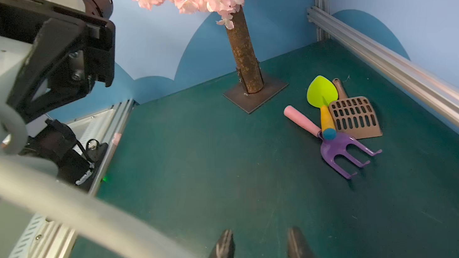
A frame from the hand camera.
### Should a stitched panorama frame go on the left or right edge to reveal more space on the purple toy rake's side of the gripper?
right

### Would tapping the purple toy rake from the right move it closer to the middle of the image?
yes

